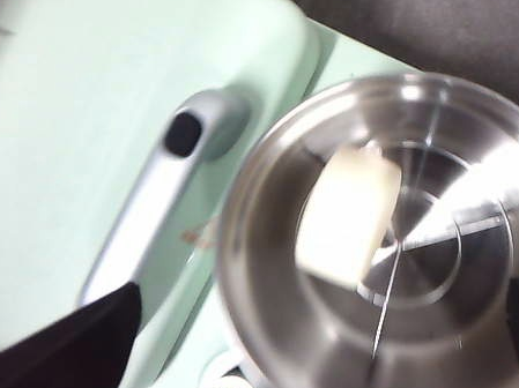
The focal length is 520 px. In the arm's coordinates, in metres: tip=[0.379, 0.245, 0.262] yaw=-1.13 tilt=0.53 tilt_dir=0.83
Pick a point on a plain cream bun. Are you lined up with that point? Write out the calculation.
Plain cream bun: at (342, 214)
Where the gripper would land: (386, 262)
Error right in the image ≈ -0.013 m
Error up in the image ≈ 0.023 m
Image right, in the arm's axes = (cos(yaw), sin(yaw)) = (cos(-1.13), sin(-1.13)) = (0.427, -0.904)
Image up, in the arm's axes = (-sin(yaw), cos(yaw)) = (0.904, 0.427)
Move = error right × image right + error up × image up = -0.013 × (0.427, -0.904) + 0.023 × (0.904, 0.427) = (0.015, 0.022) m
New position = tip + move = (0.379, 0.245) + (0.015, 0.022) = (0.394, 0.267) m
Distance to move = √(0.015² + 0.022²) = 0.027 m
Lined up (within 0.02 m)? 0.027 ≥ 0.02, so no
